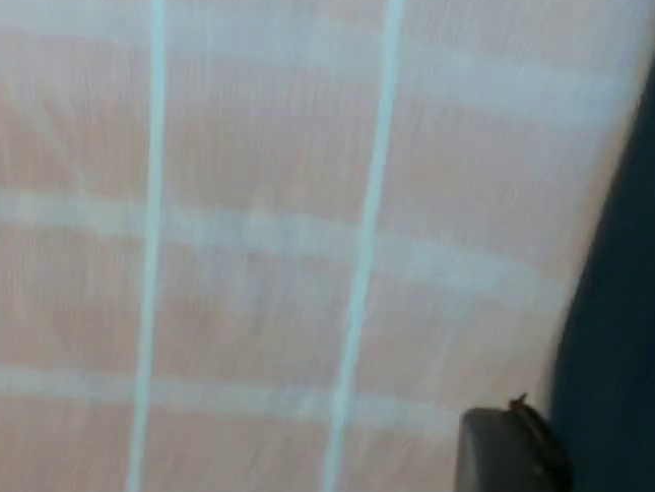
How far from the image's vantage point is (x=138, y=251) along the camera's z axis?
0.695ft

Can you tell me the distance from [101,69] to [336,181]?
0.186 ft

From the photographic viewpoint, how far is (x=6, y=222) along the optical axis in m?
0.208

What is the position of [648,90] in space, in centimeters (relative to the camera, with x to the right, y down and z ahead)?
(6.8, -3.3, 19.9)

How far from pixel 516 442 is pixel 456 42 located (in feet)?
0.365

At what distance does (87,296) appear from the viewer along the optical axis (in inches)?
8.48

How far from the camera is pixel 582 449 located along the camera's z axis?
9.02 inches

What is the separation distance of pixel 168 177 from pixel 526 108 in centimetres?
8.0

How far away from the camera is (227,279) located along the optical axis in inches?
8.44

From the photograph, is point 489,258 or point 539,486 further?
point 489,258

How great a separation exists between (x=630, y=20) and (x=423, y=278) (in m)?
0.070

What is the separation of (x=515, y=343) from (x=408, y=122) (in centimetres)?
6.0

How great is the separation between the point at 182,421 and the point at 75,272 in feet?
0.150

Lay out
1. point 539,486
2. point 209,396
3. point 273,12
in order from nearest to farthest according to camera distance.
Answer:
point 539,486, point 273,12, point 209,396

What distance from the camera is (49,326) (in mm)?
217

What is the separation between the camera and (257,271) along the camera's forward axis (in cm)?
21.4

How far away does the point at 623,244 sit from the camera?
0.211 metres

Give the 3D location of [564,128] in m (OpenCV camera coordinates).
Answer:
(0.051, -0.025, 0.202)

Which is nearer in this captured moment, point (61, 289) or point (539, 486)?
point (539, 486)

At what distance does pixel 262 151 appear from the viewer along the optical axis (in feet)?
0.666

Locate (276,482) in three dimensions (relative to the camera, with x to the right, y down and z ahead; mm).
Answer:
(-13, 60, 232)

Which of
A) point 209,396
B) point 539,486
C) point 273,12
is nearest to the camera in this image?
point 539,486
